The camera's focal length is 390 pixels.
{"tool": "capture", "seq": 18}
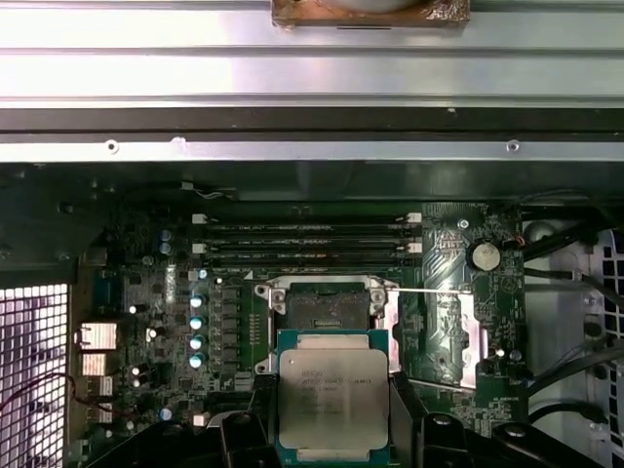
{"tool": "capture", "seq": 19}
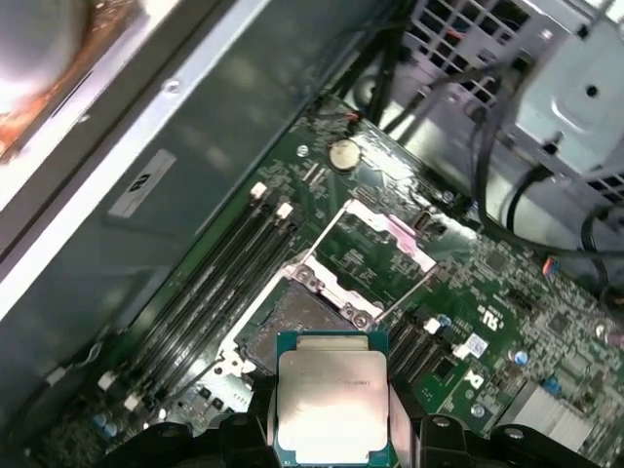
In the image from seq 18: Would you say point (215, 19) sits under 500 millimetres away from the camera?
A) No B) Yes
B
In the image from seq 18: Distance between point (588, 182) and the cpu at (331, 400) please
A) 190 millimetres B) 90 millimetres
A
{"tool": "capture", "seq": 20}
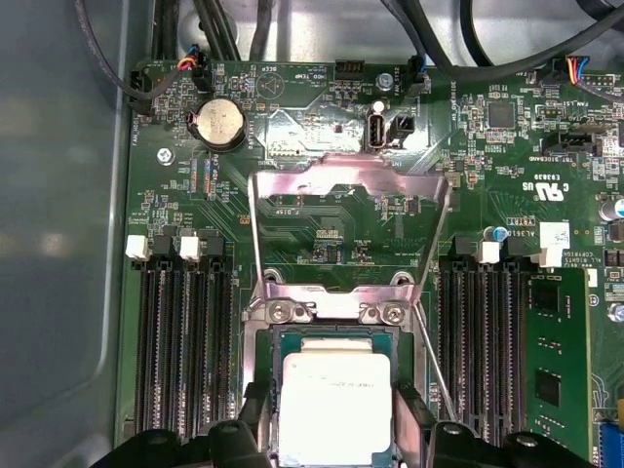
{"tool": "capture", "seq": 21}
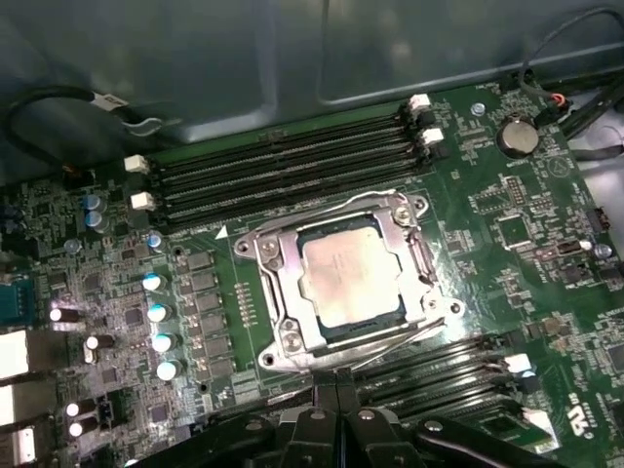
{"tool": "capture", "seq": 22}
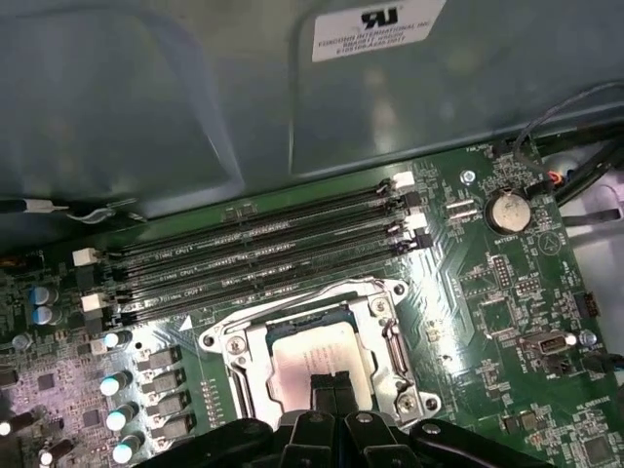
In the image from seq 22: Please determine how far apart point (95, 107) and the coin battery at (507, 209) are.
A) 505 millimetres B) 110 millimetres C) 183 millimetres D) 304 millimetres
C
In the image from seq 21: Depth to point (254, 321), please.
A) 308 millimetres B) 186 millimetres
B
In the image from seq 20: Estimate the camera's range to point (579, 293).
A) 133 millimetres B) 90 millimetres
A
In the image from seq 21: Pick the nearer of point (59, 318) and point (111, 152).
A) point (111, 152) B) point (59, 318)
B
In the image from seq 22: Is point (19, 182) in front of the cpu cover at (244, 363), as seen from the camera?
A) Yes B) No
A
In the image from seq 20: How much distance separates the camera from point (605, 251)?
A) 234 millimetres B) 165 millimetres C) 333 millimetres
B
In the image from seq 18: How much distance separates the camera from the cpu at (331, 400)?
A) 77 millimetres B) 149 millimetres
B
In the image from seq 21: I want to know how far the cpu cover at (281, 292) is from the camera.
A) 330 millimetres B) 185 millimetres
B
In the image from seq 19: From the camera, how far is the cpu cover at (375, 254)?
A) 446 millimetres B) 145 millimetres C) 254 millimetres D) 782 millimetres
C
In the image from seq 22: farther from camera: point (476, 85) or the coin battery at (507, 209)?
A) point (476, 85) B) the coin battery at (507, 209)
B
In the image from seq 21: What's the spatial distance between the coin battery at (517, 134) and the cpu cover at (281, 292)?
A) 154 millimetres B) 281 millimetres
A
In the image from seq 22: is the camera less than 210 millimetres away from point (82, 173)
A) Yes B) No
A
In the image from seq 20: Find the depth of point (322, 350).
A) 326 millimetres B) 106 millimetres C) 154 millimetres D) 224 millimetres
C
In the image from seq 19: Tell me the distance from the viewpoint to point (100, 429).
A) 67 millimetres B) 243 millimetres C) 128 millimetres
B
